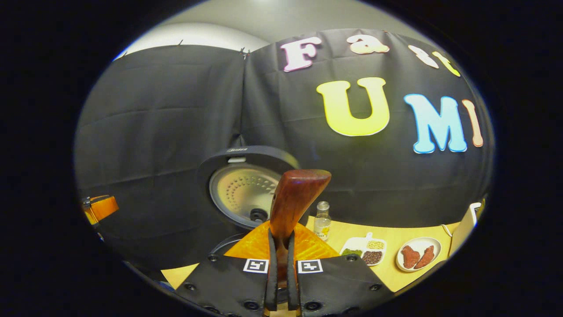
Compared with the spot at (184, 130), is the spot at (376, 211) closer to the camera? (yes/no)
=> yes
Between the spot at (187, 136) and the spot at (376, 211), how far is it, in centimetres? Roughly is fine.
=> 126
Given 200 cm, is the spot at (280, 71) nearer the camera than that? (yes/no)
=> yes
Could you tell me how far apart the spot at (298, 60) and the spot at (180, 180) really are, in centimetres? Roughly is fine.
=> 115
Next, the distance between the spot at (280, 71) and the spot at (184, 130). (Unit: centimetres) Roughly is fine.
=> 81
